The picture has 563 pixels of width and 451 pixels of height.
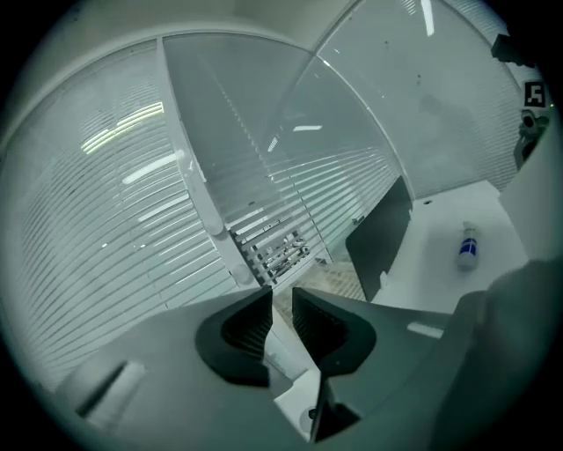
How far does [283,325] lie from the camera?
23.4cm

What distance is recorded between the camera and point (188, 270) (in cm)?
20.4

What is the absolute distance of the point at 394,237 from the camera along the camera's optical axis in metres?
0.450

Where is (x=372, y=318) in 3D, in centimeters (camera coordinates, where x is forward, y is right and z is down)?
(4.8, 4.3, 4.5)

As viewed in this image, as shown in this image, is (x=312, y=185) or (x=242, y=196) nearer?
(x=242, y=196)

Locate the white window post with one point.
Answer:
(195,172)

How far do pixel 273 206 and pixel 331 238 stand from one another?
0.177 m

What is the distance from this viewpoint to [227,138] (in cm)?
26.0

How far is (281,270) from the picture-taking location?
0.871 ft

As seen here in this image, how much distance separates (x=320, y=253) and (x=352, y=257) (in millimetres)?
88

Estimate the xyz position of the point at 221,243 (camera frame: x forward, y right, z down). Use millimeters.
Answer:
(212, -102, 33)

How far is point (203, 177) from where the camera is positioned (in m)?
0.222

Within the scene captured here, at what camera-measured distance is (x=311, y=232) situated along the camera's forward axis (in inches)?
12.45

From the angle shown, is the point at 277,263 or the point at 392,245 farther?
the point at 392,245

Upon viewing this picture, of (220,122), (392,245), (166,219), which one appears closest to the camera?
(166,219)

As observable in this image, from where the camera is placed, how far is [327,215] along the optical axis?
13.72 inches

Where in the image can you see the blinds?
[106, 219]

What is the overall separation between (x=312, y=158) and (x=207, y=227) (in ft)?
1.085

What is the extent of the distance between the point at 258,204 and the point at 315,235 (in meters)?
0.156
